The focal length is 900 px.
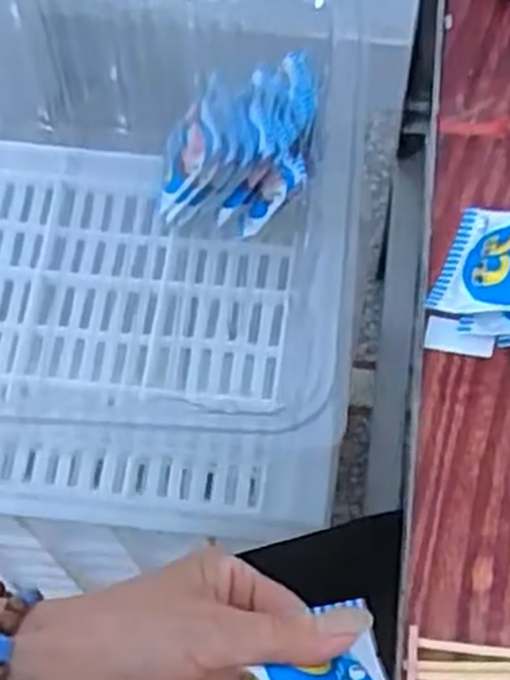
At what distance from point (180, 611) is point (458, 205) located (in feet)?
0.855

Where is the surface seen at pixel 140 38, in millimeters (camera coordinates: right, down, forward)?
(-138, -356, 1202)

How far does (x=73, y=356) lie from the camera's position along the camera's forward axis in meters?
0.704

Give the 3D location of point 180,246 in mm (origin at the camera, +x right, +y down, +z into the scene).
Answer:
(-59, -70, 746)

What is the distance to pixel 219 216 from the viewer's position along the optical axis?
720 millimetres

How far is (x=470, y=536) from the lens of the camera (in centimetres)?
39.0

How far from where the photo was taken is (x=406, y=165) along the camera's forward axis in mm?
979

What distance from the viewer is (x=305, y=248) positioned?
0.726 m

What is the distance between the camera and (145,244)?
29.45 inches

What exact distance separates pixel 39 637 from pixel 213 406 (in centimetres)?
35.8

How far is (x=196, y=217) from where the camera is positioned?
2.389 ft

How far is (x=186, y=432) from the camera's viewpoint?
2.110ft

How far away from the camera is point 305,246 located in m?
0.725

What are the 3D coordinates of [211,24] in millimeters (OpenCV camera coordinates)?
(-51, -366, 1183)
